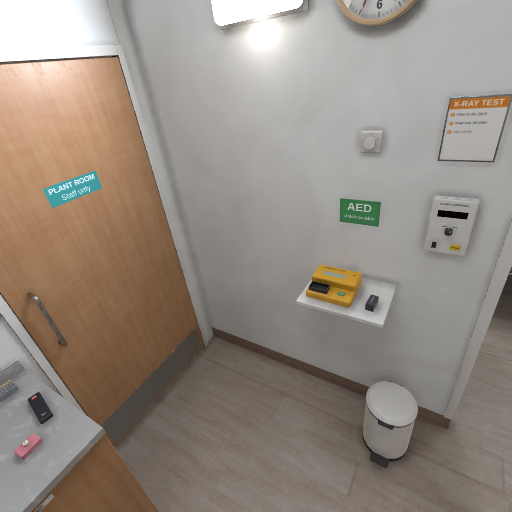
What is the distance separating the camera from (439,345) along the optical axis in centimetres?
155.1

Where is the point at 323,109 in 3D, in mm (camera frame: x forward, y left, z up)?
(1265, -278, 603)

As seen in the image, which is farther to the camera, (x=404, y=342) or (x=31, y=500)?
(x=404, y=342)

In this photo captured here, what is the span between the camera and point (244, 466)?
176.4cm

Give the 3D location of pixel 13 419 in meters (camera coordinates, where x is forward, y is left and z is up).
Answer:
(1.178, 0.930, -0.627)

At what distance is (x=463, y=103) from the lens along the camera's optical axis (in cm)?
102.2

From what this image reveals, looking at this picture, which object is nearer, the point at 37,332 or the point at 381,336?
the point at 37,332

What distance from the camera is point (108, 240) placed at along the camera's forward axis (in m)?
1.636

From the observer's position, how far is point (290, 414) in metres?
1.991

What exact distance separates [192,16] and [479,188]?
1379mm

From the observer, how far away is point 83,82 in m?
1.386

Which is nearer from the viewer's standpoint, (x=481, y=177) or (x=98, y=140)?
(x=481, y=177)

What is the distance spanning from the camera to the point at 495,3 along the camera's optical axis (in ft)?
2.884

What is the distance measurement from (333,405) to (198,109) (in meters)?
1.954

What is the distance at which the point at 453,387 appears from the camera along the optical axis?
63.98 inches

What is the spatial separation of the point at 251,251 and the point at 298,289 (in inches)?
14.56

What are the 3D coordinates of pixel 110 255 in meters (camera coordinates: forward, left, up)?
(1.662, 0.787, 0.003)

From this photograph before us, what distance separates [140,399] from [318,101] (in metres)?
2.050

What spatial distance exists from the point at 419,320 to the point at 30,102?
6.509ft

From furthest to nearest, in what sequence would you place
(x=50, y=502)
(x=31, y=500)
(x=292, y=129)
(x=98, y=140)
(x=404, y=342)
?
(x=404, y=342), (x=98, y=140), (x=292, y=129), (x=50, y=502), (x=31, y=500)

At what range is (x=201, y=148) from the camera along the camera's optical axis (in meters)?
1.697

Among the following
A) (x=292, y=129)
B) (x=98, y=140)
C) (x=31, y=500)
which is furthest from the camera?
(x=98, y=140)

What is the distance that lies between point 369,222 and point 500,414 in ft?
4.959
